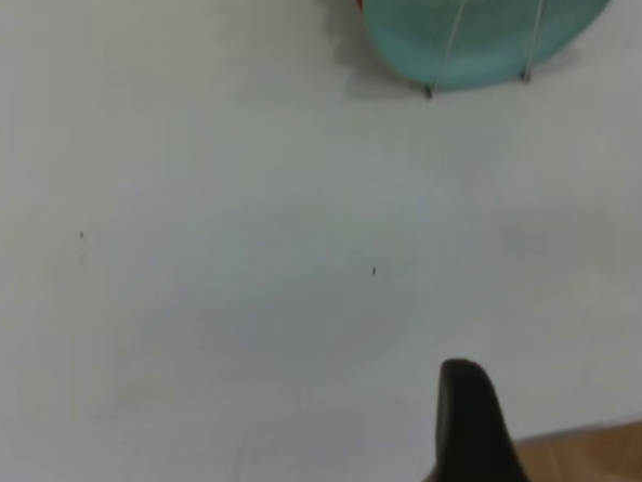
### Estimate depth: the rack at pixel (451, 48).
Somewhere near 21.5 in.

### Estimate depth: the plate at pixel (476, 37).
Somewhere near 21.5 in.

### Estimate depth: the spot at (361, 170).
Somewhere near 21.5 in.

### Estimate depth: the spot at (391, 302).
Somewhere near 19.4 in.

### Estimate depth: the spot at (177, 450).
Somewhere near 17.4 in.

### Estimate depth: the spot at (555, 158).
Somewhere near 21.7 in.

